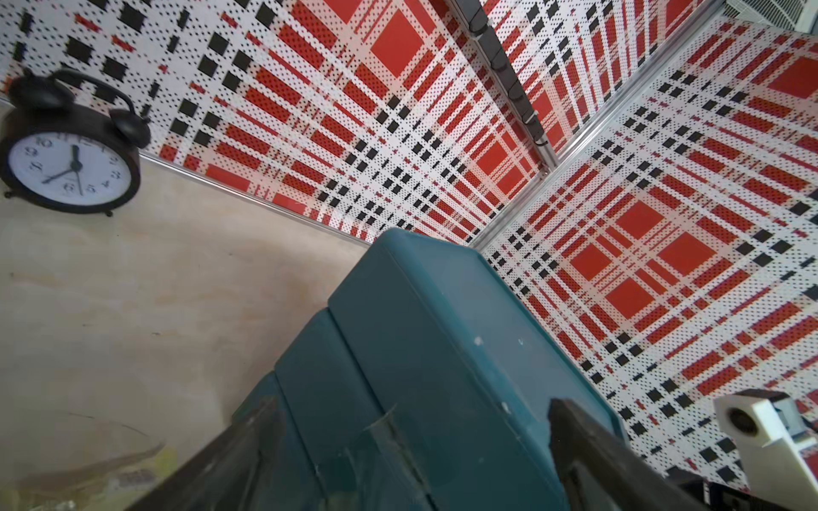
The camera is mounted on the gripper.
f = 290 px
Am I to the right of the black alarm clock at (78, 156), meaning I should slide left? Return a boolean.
true
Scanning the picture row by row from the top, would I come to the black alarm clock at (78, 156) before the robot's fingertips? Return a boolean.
True.
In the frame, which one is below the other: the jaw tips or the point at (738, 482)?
The point at (738, 482).
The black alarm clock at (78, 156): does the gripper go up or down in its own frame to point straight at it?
Up.
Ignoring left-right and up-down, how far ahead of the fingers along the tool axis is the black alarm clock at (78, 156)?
Approximately 0.205 meters.
